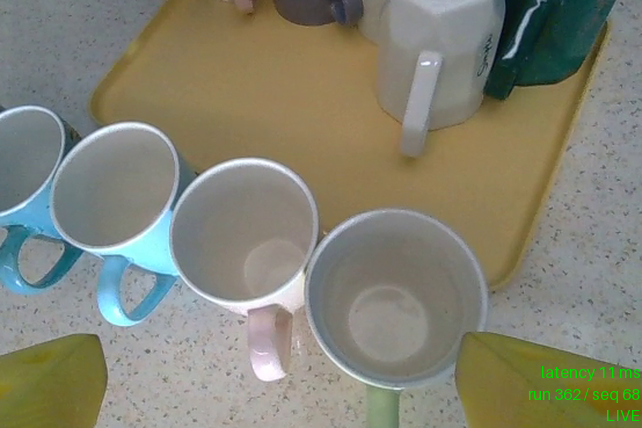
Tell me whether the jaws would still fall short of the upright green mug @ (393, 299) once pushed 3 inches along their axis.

Yes.

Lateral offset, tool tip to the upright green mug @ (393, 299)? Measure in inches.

right 3.1

